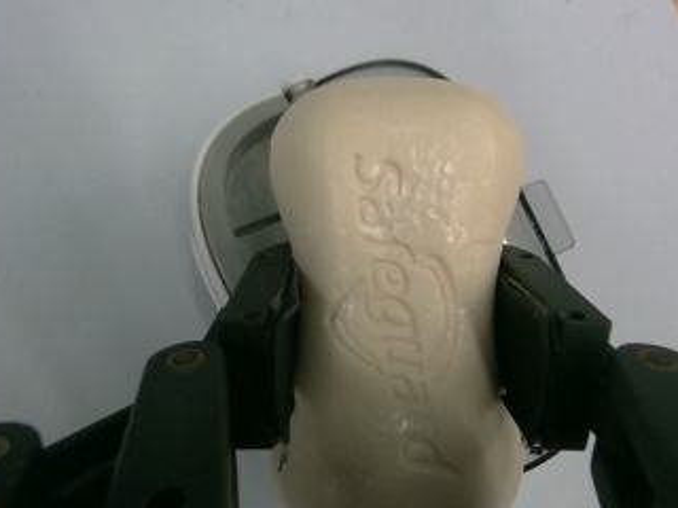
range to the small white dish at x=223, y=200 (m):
0.117
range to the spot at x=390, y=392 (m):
0.079
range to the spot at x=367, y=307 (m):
0.080
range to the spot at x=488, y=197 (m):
0.081
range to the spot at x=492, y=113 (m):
0.083
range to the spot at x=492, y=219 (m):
0.083
